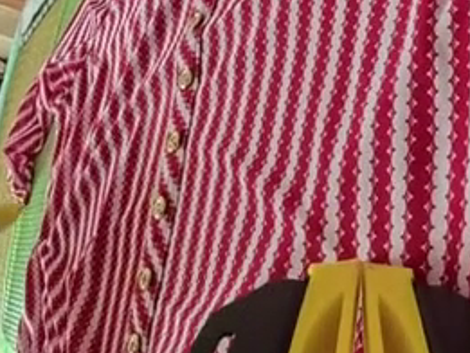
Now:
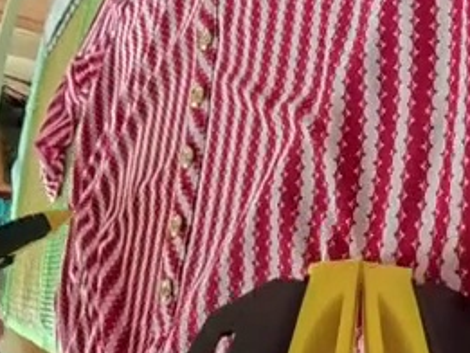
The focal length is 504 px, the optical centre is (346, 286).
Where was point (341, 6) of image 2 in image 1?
[335, 81]
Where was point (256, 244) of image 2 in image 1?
hidden
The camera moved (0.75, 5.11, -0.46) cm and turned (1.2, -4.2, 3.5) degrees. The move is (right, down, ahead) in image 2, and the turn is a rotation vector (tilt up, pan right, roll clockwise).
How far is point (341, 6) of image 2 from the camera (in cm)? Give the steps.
Same point in image 1: (335, 81)
Lens distortion: too large to triangulate
Depth by eye ≈ 21.9 cm
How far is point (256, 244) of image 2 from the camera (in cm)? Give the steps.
Same point in image 1: hidden, so can't triangulate
Depth by eye ≈ 23.7 cm
